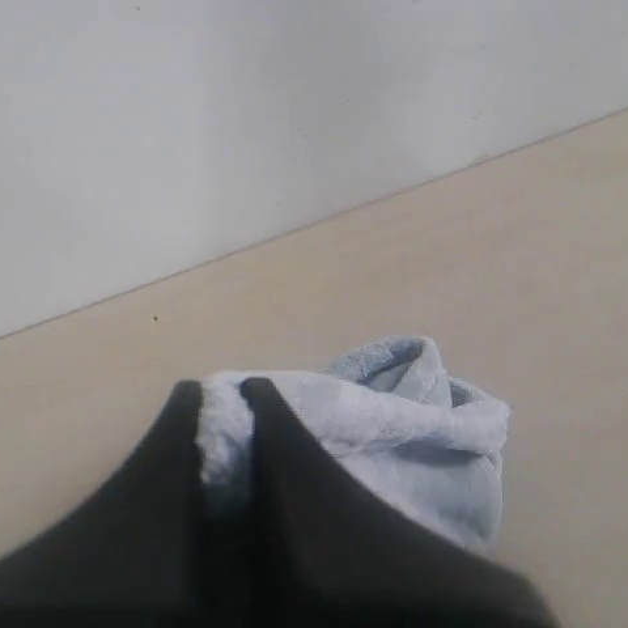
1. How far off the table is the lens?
53.3 centimetres
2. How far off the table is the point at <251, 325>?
0.0 centimetres
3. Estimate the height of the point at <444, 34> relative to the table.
17.7 centimetres
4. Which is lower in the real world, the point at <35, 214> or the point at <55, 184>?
the point at <35, 214>
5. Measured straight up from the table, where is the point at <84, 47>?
28.1 centimetres
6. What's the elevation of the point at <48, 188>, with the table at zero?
17.0 centimetres
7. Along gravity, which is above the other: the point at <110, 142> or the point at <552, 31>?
the point at <110, 142>
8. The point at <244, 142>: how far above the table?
14.1 centimetres
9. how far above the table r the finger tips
42.0 centimetres
